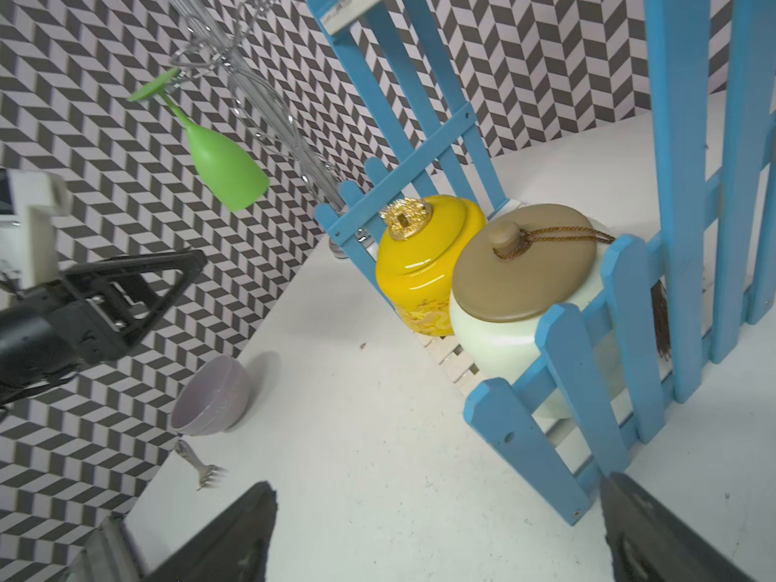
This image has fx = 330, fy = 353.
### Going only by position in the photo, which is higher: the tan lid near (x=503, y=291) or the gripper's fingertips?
the tan lid near (x=503, y=291)

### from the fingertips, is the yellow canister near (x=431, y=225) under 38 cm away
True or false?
true

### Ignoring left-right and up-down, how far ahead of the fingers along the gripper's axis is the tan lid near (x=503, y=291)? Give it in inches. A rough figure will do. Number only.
5

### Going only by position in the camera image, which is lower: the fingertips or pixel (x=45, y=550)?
pixel (x=45, y=550)

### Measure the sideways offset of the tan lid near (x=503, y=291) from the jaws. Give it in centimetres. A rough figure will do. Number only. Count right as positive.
5

